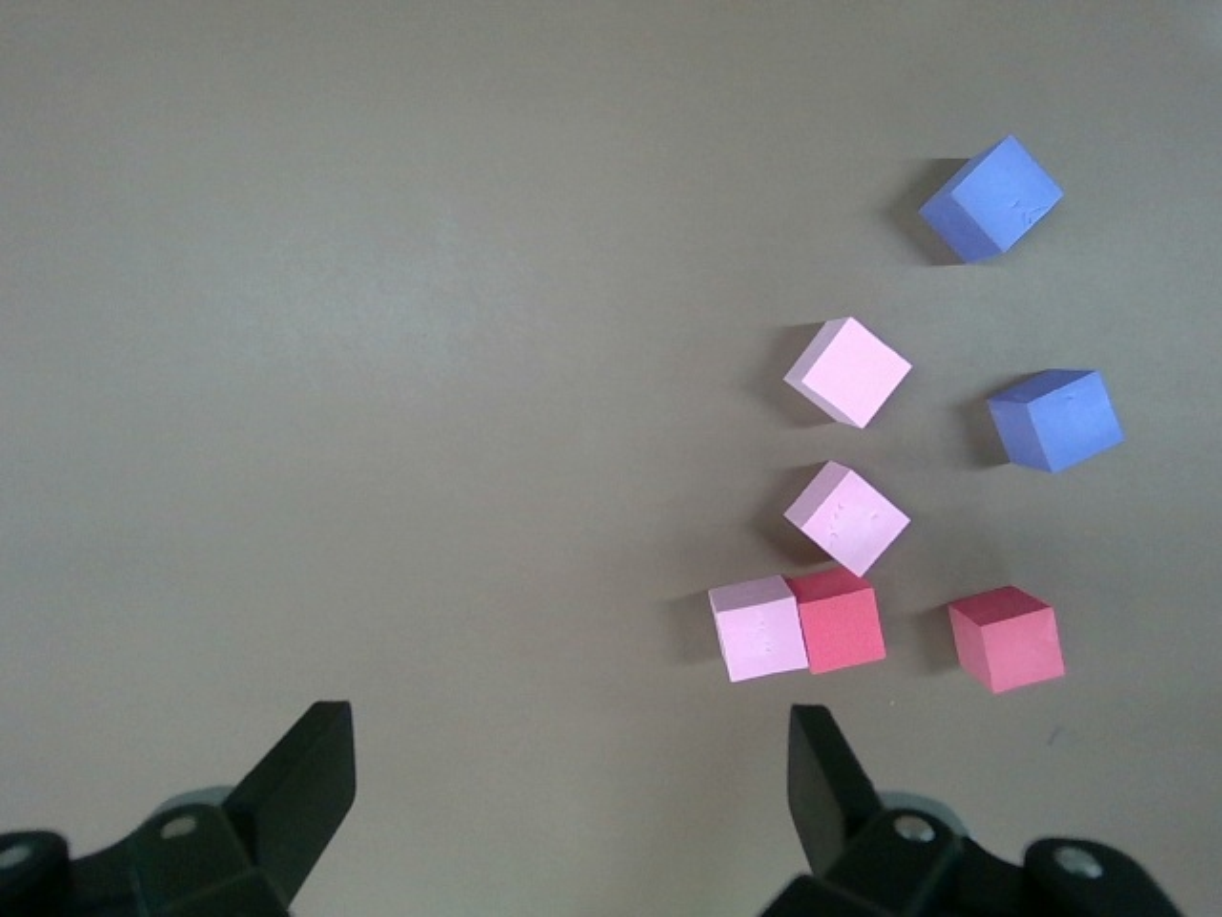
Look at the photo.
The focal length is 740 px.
Prompt: Counting pixel rows from the top of the image, which of the red block seen at 837,606 or the pink block seen at 846,371 has the higher row index? Answer in JSON.
Response: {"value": "the red block"}

Prompt: If you push the red block seen at 837,606 toward the centre of the photo, on which side of it are you, right or left? Answer in JSON.
Response: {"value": "right"}

